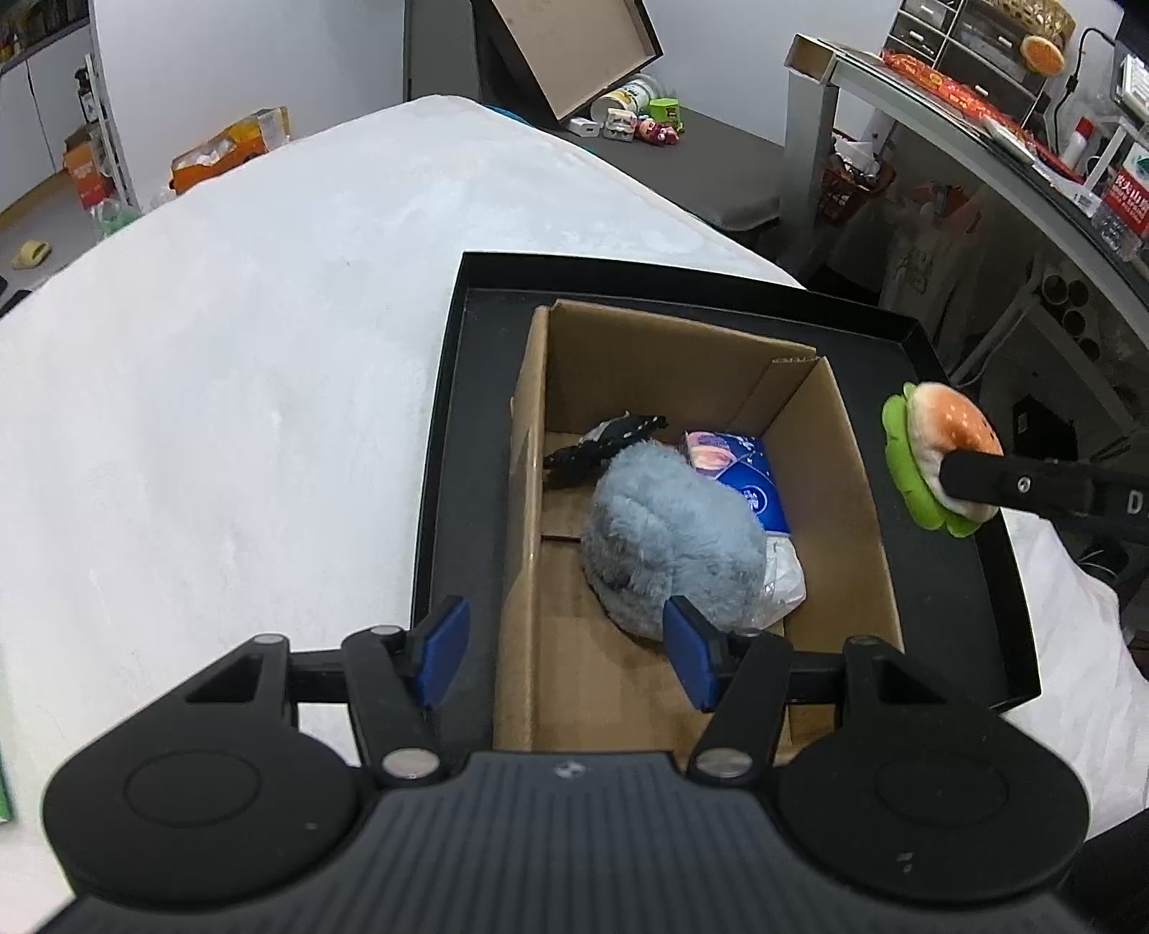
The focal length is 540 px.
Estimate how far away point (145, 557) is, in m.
0.246
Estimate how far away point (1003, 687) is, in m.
0.278
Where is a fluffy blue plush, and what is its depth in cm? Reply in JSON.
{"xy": [664, 530], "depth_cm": 21.5}
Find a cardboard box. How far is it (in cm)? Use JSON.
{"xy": [576, 685], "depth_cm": 24.5}
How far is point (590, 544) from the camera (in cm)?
25.7
